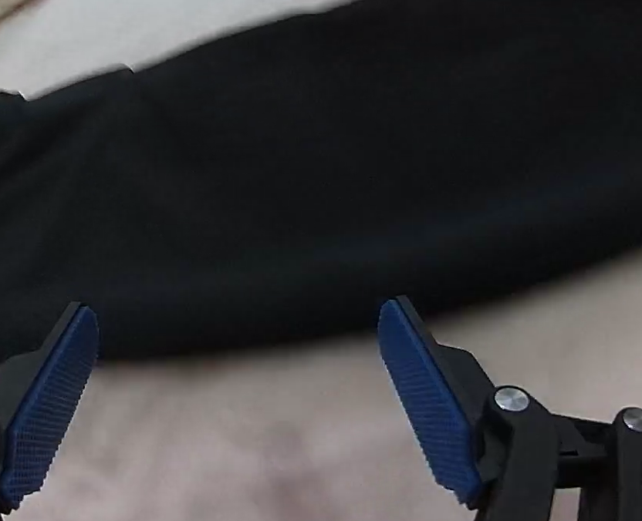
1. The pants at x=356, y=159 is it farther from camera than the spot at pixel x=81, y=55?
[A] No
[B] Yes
[A]
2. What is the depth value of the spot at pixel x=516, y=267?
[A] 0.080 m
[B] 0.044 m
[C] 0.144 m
[C]
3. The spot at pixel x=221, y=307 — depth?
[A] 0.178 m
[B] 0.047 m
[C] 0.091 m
[A]
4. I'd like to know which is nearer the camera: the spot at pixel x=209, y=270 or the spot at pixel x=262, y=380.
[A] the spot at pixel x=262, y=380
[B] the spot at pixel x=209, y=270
[A]
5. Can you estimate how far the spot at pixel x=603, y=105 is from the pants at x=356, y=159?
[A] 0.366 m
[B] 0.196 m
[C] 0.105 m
[C]
